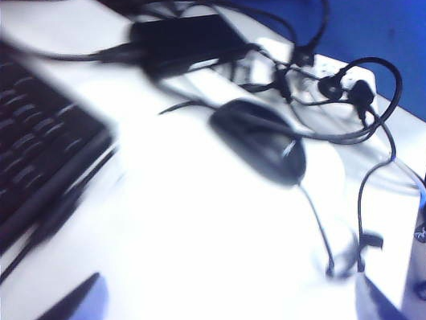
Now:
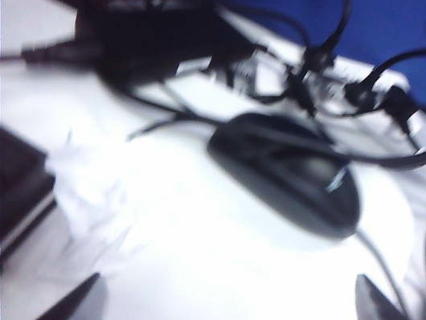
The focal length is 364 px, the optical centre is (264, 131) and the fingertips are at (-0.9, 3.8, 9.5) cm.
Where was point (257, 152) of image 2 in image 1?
[238, 128]
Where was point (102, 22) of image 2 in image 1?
[145, 31]
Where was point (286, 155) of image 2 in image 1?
[256, 131]
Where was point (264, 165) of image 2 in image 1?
[242, 136]
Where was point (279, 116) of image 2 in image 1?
[259, 104]
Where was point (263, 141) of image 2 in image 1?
[242, 121]
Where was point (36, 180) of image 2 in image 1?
[103, 138]
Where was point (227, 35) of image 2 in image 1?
[229, 40]
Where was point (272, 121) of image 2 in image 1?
[253, 107]
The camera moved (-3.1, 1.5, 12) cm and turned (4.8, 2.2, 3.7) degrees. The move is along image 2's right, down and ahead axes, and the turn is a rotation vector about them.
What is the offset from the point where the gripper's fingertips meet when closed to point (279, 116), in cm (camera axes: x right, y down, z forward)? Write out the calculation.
In image 1: (259, 104)
Lens distortion: small
Corrected for the turn = (259, 104) rotated by (-4.8, -2.2, -3.7) degrees = (244, 135)
Shift in x = 244 - 279 = -35 px
Pixels from centre = 244 - 264 = -20 px
Depth = (focal length · move right - pixels from centre · move ahead) / shift = (364 · (-3.1) - (-20) · 12) / (-35) = (-1128.4 - (-240)) / (-35) = -888.4 / (-35) = 25.4 cm
Right of the camera = (x - centre x) · depth / focal length = (279 - 264) · 25.4 / 364 = 1.0 cm
Down from the camera = (y - centre y) · depth / focal length = (116 - 131) · 25.4 / 364 = -1.0 cm
Offset = (right, down, depth) - fingertips = (1.0, -1.0, 25.4) - (-0.9, 3.8, 9.5) = (1.9, -4.8, 15.9) cm
Between the fingers? no
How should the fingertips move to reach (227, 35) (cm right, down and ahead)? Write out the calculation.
In image 1: (229, 40)
Lens distortion: small
Corrected for the turn = (229, 40) rotated by (-4.8, -2.2, -3.7) degrees = (211, 74)
Shift in y = 74 - 35 = 39 px
Pixels from centre = 74 - 131 = -57 px
Depth = (focal length · move down - pixels from centre · move ahead) / shift = (364 · 1.5 - (-57) · 12) / 39 = (546 - (-684)) / 39 = 1230 / 39 = 31.5 cm
Right of the camera = (x - centre x) · depth / focal length = (227 - 264) · 31.5 / 364 = -3.2 cm
Down from the camera = (y - centre y) · depth / focal length = (35 - 131) · 31.5 / 364 = -8.3 cm
Offset = (right, down, depth) - fingertips = (-3.2, -8.3, 31.5) - (-0.9, 3.8, 9.5) = (-2.3, -12.1, 22.0) cm
Between the fingers? no
